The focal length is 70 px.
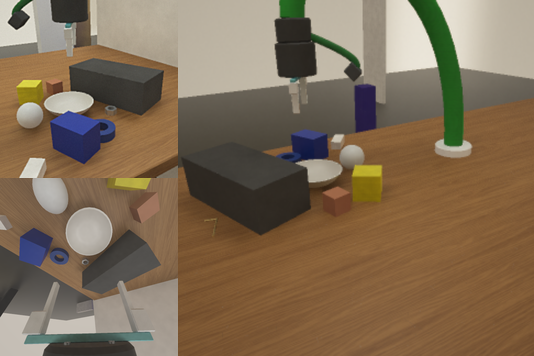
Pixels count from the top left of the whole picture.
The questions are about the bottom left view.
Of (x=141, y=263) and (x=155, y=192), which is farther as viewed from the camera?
(x=141, y=263)

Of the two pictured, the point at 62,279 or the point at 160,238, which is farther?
the point at 62,279

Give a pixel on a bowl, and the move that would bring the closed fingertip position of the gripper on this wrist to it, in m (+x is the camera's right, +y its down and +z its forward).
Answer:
[89, 231], offset (0.001, -0.127, 0.092)

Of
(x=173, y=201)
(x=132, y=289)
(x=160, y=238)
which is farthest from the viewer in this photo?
(x=132, y=289)

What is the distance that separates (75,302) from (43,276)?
5.028ft

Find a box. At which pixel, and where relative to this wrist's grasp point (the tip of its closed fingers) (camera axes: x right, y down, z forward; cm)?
(119, 264), offset (8.4, -3.3, 8.1)

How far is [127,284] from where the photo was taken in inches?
17.67

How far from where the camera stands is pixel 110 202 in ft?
0.534

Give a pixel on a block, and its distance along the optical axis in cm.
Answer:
(34, 247), 16.7 cm

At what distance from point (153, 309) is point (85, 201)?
604 mm

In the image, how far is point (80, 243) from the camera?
0.734 feet

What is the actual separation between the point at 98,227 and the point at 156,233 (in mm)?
191

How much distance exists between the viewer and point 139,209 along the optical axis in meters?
0.147

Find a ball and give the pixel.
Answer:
[51,194]

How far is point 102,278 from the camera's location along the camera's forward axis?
235 mm

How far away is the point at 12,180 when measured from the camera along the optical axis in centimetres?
13.2

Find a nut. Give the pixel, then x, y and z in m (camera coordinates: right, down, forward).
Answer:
[85, 262], at (-0.015, -0.017, 0.284)

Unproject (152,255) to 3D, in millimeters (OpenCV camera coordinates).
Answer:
(160, -28, 176)

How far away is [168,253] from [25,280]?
1.908 metres

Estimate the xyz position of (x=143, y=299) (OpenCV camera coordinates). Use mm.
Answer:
(353, 212, 456)

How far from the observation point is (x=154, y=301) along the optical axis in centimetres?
42.4

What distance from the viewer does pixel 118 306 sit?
0.504 metres
